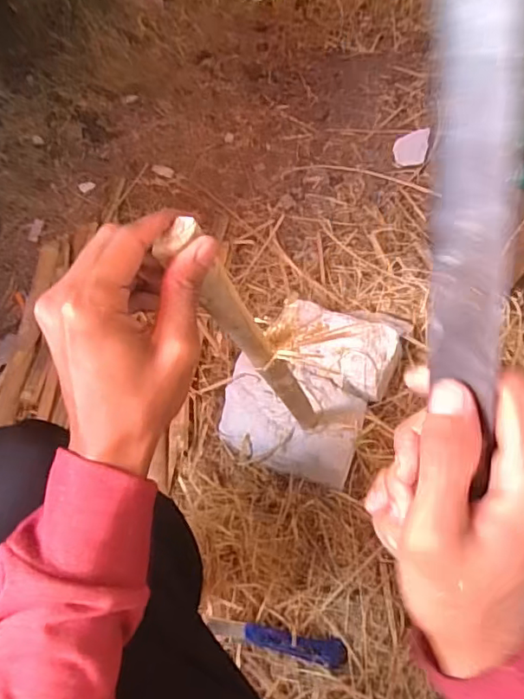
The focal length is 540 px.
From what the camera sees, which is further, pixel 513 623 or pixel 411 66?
pixel 411 66

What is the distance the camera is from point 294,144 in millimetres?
1167

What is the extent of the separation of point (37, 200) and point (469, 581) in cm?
111.7

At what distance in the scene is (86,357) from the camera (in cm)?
25.2

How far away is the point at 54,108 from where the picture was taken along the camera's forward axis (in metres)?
1.24

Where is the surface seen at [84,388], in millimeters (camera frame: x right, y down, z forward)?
(-85, 19, 258)

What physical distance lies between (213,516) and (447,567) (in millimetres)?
545

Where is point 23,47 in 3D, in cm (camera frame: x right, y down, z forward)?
(-58.4, -74.1, 131.1)

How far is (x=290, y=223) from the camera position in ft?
3.48

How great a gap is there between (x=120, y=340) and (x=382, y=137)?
3.504ft

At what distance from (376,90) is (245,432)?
0.90 m

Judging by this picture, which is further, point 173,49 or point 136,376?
point 173,49

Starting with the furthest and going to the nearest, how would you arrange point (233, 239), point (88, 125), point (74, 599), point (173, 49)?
point (173, 49) > point (88, 125) > point (233, 239) > point (74, 599)

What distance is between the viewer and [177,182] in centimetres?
111.9

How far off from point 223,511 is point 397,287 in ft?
1.52

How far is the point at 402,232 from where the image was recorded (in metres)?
1.02

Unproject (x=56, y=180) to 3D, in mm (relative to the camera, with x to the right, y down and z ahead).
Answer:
(-433, -357, 1132)

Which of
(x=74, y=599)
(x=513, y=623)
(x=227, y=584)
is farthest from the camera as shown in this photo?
(x=227, y=584)

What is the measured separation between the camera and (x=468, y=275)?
204 mm

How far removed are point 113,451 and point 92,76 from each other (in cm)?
129.2

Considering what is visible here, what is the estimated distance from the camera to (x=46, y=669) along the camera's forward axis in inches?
9.76

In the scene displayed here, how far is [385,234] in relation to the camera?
1.02 meters

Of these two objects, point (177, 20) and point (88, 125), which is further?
point (177, 20)
